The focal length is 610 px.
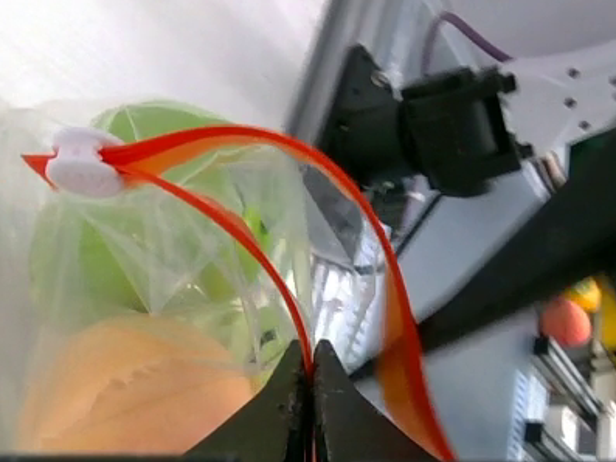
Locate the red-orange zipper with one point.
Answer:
(266, 259)

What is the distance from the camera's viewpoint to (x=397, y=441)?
0.277 ft

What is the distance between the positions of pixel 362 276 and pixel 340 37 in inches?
8.23

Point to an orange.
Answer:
(132, 386)

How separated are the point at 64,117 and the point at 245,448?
278 mm

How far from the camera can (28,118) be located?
0.302 meters

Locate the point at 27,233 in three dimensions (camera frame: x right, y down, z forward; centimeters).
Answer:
(-13.5, 0.1, 29.1)

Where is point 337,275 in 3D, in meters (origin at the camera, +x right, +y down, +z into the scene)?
(0.023, 0.035, 0.483)

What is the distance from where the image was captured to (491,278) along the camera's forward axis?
0.421ft

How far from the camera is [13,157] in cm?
29.2

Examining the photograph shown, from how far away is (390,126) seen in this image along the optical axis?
0.473 m

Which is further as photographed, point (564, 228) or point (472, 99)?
point (472, 99)

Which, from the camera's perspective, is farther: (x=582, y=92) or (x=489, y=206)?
(x=489, y=206)

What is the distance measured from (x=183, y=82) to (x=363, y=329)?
0.795ft

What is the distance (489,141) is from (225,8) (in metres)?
0.203

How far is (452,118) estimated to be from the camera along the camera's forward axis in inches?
16.77

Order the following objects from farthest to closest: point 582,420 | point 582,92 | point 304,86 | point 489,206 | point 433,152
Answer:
1. point 582,420
2. point 489,206
3. point 304,86
4. point 433,152
5. point 582,92

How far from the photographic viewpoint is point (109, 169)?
0.519ft

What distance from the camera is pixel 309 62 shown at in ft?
1.635

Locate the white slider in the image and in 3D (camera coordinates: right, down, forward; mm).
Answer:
[86,172], at (-57, -15, 157)
